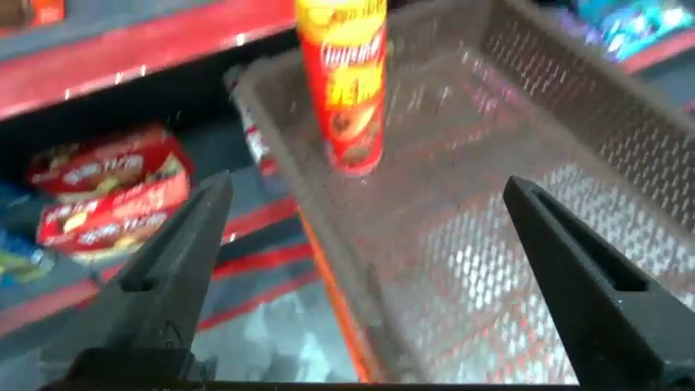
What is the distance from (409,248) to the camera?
36.5 centimetres

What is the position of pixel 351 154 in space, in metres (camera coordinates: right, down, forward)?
(0.001, -0.039, 0.369)

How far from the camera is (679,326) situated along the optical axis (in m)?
0.068

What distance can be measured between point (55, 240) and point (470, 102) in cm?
65.8

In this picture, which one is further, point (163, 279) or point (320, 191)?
point (320, 191)

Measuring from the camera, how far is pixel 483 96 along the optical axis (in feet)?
1.462

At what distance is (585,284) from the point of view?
0.265 feet

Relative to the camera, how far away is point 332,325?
3.671 ft

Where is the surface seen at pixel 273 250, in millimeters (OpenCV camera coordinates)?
(-252, 190, 1158)

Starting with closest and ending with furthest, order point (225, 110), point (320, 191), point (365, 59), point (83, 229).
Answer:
1. point (365, 59)
2. point (320, 191)
3. point (83, 229)
4. point (225, 110)

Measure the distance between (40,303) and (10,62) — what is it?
53.1 cm

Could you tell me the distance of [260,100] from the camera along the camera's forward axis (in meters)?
0.381

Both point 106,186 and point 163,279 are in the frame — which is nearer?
point 163,279

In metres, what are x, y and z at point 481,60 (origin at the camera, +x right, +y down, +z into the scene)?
(0.173, -0.174, 0.467)

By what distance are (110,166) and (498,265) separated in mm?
670

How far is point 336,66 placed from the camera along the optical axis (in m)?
0.269

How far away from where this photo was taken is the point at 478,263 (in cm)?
35.6

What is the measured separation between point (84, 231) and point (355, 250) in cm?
48.2

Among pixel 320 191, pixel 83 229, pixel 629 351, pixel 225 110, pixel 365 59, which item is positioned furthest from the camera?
pixel 225 110

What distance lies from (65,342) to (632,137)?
1.482 feet

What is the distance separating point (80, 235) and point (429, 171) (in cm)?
56.3

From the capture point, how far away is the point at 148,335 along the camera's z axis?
6.7 cm

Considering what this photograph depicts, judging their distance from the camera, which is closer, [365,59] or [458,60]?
[365,59]
